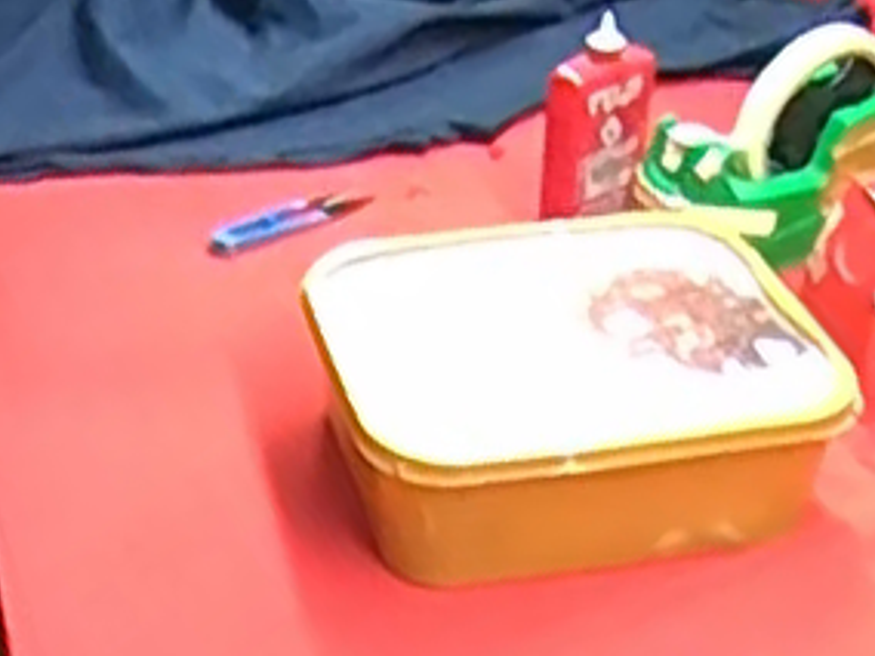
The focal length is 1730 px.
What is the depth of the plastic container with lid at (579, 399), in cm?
73.5
